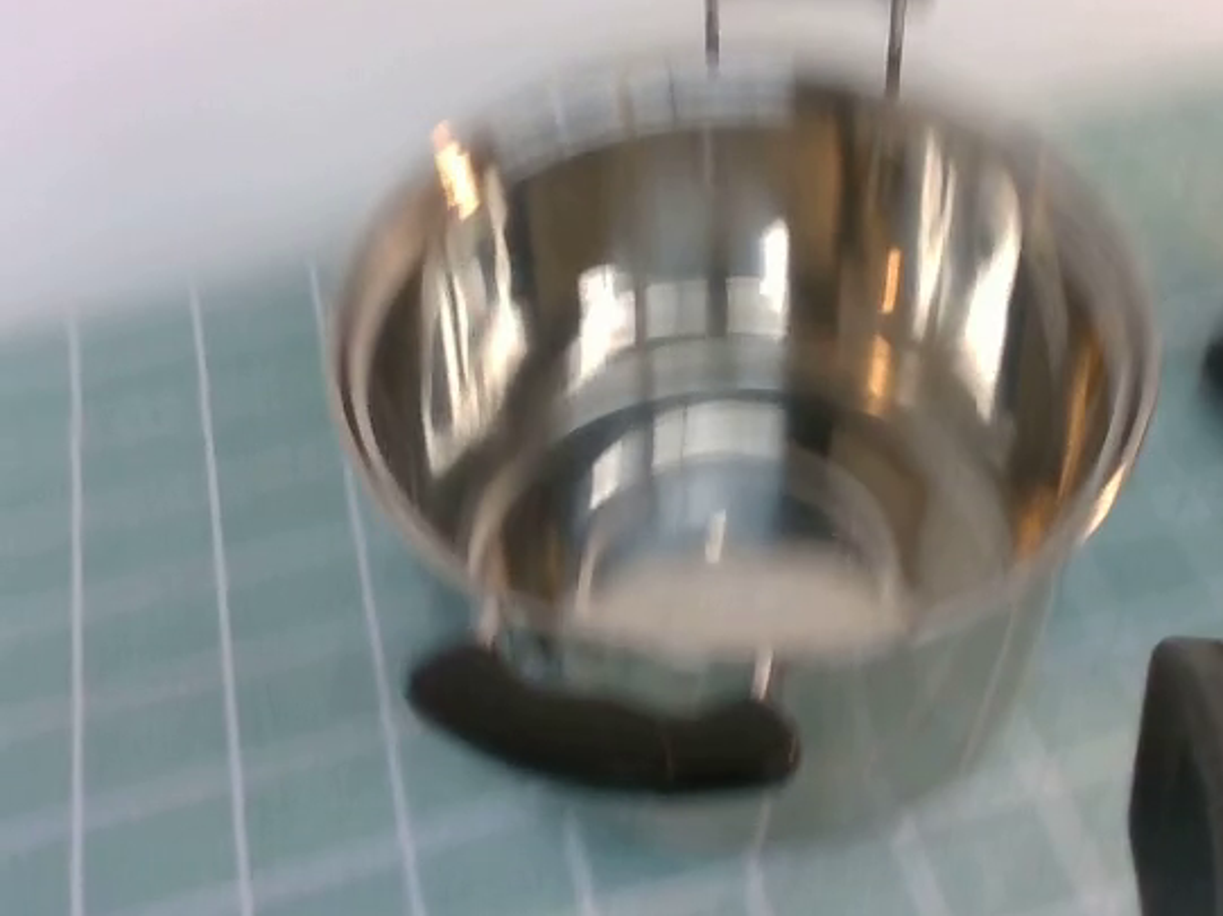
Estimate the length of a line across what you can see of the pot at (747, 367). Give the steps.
True size ≈ 26.2 cm
Edges: (535, 98), (954, 772)
Size in the image = √((954 − 535)² + (772 − 98)²) = 794 px
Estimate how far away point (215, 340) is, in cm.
58.9
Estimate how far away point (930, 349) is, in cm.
51.1
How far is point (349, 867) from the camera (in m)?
0.424
